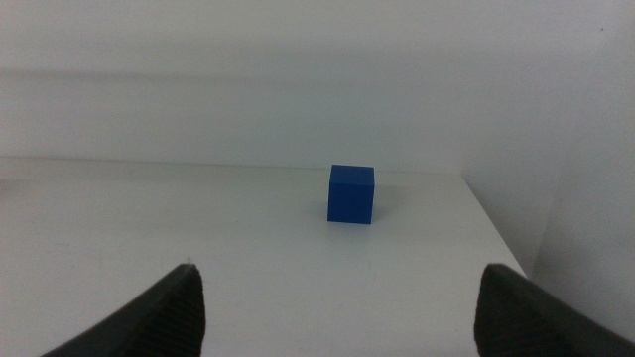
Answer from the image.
1. What does the blue cube measure across? A rough figure will do.
Close to 50 mm.
2. What is the depth value of the blue cube? A rough figure will do.
I'd say 498 mm.
